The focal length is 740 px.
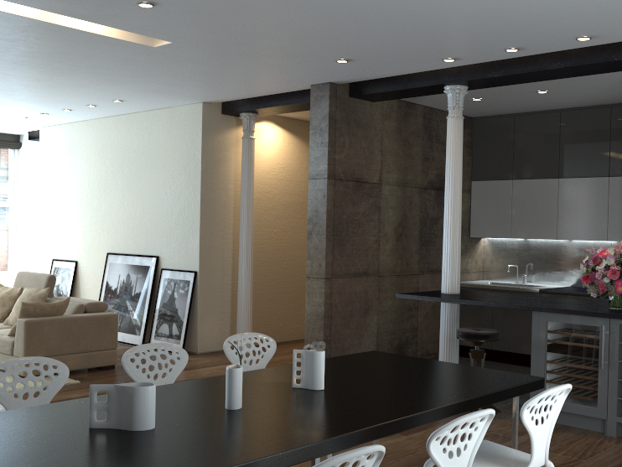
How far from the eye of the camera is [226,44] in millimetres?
6121

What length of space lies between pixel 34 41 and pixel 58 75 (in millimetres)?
1418

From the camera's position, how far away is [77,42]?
6215mm

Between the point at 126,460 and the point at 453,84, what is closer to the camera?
the point at 126,460

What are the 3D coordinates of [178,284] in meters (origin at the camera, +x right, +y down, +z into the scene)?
(-1.61, 0.62, 9.11)

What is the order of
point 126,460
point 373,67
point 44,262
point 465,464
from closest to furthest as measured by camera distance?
point 126,460 → point 465,464 → point 373,67 → point 44,262

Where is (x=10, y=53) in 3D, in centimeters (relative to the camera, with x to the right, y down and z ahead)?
(-264, -158, 670)

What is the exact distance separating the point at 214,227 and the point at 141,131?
178 cm

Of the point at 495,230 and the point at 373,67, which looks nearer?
the point at 373,67

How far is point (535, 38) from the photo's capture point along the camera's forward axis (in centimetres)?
558

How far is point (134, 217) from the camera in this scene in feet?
32.4

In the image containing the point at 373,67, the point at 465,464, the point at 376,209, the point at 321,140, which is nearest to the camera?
the point at 465,464

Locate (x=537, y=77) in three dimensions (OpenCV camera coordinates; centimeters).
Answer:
(199, -137, 647)

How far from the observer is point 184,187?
359 inches

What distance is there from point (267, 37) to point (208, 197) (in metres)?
3.45

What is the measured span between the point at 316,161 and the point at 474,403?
176 inches

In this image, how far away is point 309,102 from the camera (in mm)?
8118

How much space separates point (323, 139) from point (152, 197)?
3.00m

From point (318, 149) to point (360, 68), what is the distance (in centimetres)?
108

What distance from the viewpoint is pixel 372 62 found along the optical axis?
6.56 metres

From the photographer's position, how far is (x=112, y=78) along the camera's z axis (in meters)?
7.67

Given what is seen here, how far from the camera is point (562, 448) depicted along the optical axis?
517cm

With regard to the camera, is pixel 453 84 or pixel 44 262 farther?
pixel 44 262
